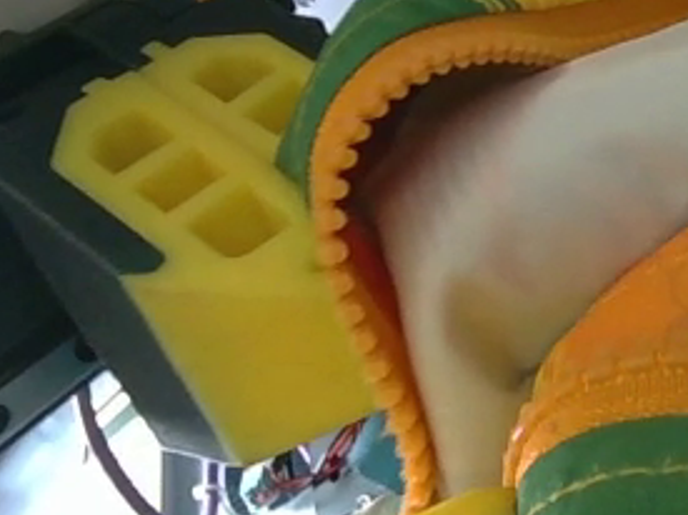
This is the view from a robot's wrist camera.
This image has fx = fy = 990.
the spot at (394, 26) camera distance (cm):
11.3
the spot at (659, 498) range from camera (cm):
6.5
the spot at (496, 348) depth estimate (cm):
10.7
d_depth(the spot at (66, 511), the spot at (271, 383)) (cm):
50.9
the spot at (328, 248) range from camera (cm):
11.5
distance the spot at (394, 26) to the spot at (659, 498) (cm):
6.6
